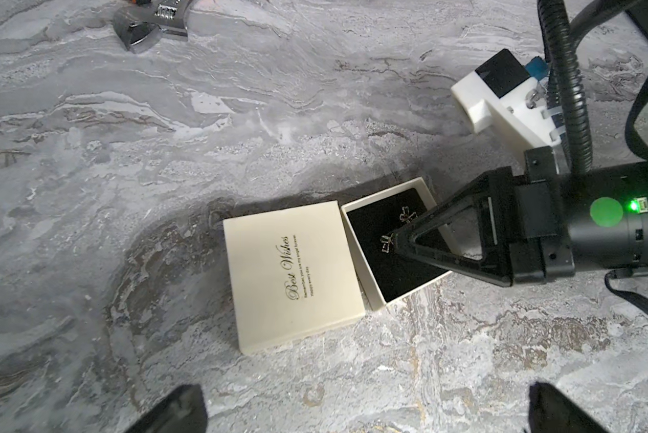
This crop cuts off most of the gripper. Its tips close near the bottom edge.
The wrench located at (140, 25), left or right of the fingertips, and how much? Use inches.
7.9in left
How far away from the viewer does the wrench sit? Use inches.
around 11.9in
Up or down from the gripper's aim in the wrist cam: how far to the wrench? Use inches.
3.5in up
